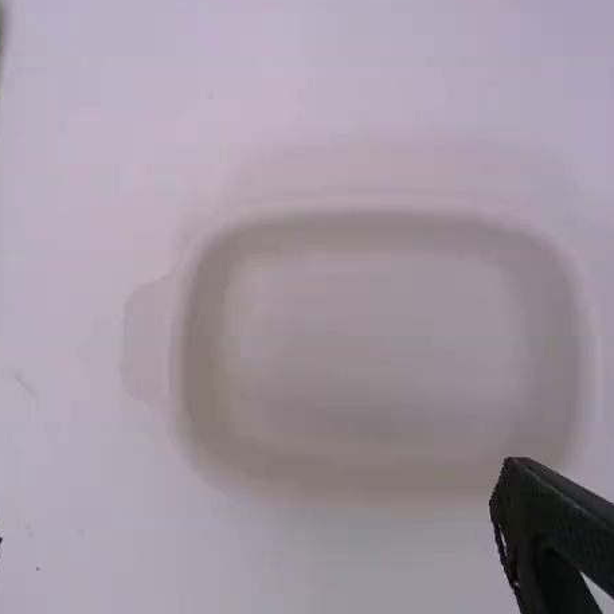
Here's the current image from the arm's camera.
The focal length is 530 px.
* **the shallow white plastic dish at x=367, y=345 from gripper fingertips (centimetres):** 19.7
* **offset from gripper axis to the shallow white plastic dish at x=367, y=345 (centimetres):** 6.5 right; 7.2 down
